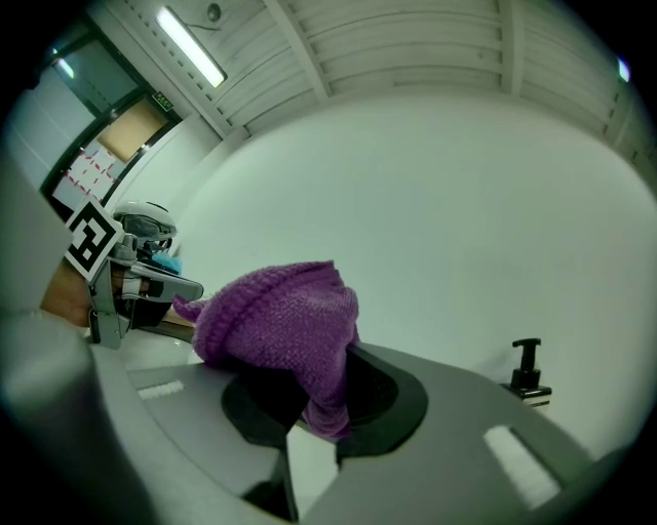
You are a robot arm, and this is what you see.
* **the spot at (369,197) distance from lens:** 38 cm
* **distance from camera to the spot at (270,189):** 60 cm
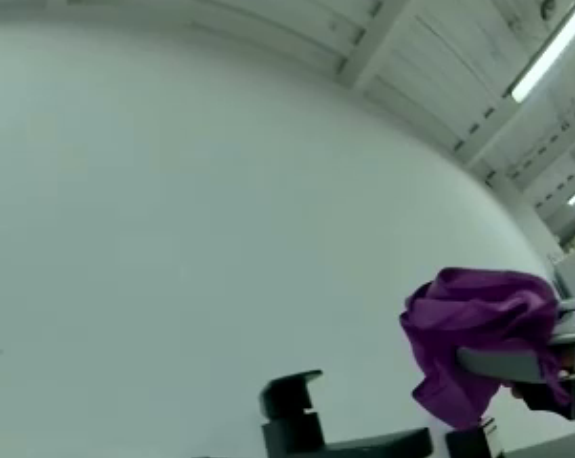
* **the spot at (268,71) distance from lens:** 148 cm
* **distance from camera to the spot at (251,424):** 25 cm
